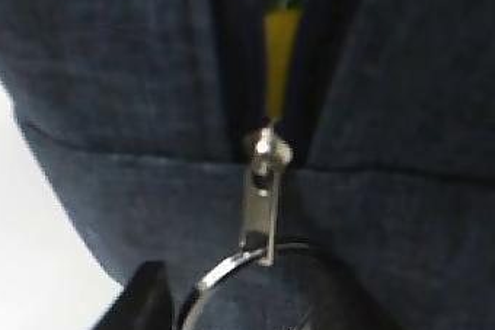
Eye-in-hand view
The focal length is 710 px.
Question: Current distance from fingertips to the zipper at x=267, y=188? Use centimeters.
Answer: 2.6

